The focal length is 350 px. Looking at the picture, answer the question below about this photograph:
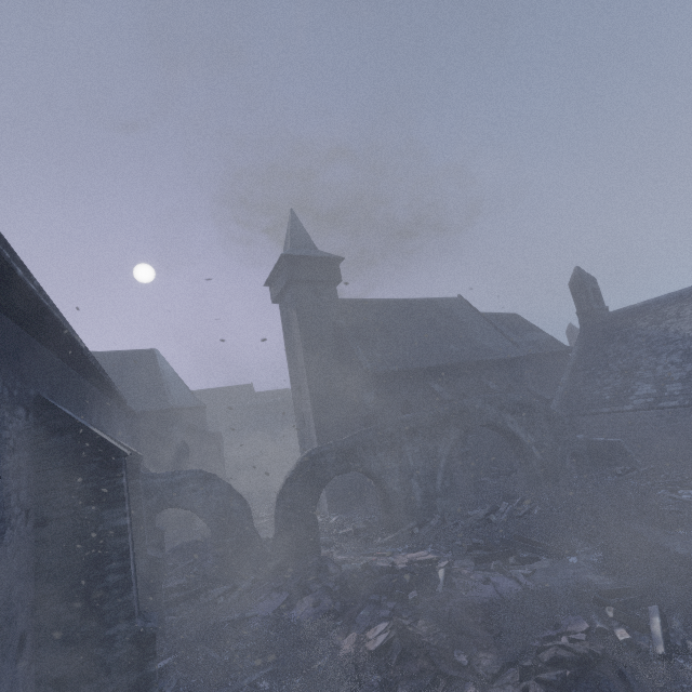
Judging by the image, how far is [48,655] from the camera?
5062 millimetres

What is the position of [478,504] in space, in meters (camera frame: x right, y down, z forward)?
(5.79, 6.92, 15.12)

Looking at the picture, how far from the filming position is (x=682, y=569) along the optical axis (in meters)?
7.70

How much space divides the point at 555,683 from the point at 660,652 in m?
2.33

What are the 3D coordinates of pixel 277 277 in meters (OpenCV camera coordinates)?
(-4.58, -4.58, 23.09)

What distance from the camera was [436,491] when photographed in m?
14.5

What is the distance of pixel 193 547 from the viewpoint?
1564 cm

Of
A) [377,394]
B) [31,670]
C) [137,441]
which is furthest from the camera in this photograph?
[137,441]

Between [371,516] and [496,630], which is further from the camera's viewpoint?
[371,516]

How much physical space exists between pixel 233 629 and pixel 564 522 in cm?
1069

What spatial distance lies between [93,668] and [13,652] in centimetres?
134

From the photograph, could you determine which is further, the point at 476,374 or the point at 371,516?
the point at 476,374

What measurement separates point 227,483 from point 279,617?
5.30 m

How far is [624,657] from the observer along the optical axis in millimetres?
5578

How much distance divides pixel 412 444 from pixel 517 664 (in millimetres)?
8643

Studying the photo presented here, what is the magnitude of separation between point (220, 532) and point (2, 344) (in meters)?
10.0

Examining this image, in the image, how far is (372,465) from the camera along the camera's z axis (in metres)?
13.7

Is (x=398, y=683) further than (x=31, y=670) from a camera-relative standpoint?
Yes

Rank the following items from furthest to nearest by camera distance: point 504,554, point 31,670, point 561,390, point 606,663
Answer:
point 561,390
point 504,554
point 606,663
point 31,670

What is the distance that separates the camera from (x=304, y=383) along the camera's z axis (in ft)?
67.8

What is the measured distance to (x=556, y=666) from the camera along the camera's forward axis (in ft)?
17.9

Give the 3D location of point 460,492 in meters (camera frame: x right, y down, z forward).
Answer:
(5.93, 7.62, 17.98)

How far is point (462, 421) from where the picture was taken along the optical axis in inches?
621
